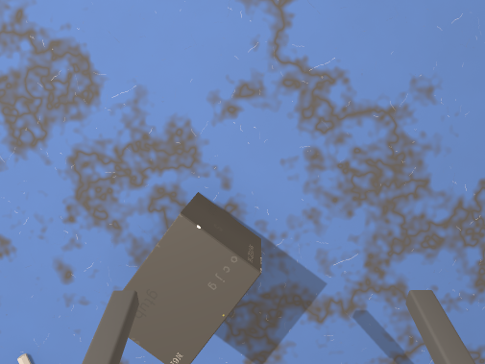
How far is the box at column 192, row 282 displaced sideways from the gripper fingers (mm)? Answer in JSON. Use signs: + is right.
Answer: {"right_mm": -48}
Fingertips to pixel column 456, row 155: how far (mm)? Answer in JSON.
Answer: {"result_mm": 232}
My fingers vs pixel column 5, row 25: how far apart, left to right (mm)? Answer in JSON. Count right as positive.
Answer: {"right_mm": -214}
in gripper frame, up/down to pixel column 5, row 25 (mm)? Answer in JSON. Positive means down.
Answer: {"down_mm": -80}
